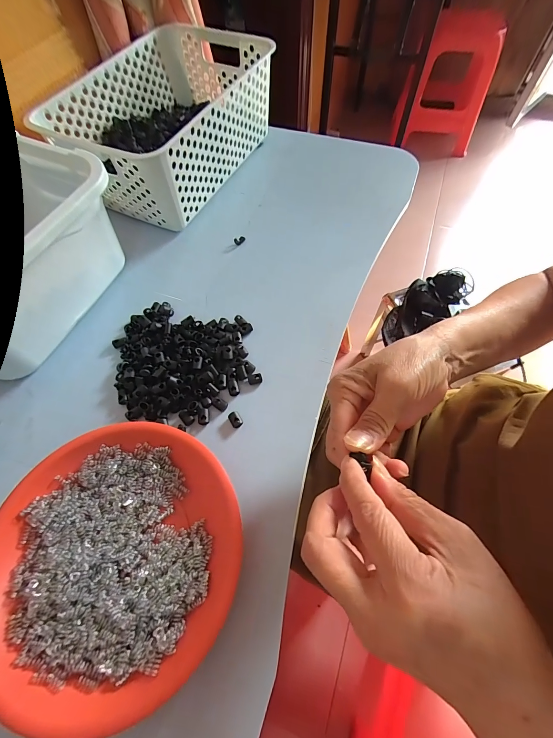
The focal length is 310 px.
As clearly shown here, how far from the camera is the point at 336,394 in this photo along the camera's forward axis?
0.772 feet

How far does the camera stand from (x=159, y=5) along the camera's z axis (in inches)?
17.67

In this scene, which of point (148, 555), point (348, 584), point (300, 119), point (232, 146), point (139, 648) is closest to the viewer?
point (348, 584)

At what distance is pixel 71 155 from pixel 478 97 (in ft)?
6.139

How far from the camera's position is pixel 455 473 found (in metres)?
0.325

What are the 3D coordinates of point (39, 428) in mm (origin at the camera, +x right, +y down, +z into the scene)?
(-237, 60, 311)

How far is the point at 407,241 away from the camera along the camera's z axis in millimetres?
1375

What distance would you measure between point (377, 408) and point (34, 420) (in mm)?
332

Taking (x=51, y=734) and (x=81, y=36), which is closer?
(x=51, y=734)

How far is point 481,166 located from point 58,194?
6.318 ft

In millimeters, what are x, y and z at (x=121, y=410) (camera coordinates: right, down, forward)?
(-158, 42, 316)

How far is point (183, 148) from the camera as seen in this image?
1.200 ft

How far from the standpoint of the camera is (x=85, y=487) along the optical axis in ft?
0.884

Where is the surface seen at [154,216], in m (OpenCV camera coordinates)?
(-0.164, -0.205, 0.420)

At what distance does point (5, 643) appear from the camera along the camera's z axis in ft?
0.702

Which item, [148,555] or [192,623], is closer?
[192,623]

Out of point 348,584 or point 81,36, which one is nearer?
point 348,584

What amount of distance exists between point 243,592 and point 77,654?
0.116 metres

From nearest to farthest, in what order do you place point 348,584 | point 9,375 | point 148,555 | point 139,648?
point 348,584 < point 139,648 < point 148,555 < point 9,375

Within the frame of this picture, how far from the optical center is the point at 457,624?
0.127 m

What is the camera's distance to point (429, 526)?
170mm

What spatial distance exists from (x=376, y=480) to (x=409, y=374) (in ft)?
0.243

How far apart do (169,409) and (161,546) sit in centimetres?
12.1
